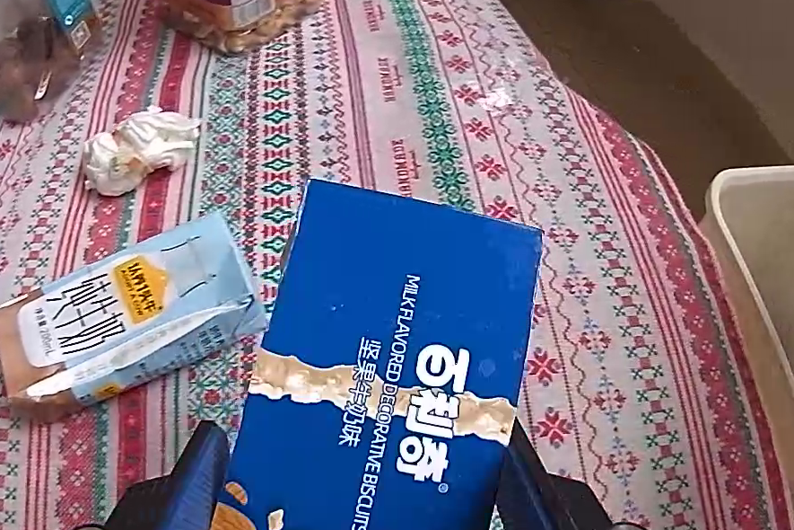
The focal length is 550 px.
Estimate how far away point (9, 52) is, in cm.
28.3
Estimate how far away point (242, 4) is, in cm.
31.2
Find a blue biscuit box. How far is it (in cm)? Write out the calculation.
Location: (352, 509)
Endpoints: (246, 400), (500, 461)
Apparent size = √((500 - 246)² + (461 - 400)²) = 261 px
Real size ≈ 5.1 cm
Distance = focal length · real size / apparent size = 550 · 5.1 / 261 = 10.7 cm
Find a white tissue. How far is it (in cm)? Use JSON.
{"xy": [152, 140], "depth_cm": 27.4}
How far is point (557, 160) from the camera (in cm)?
30.5
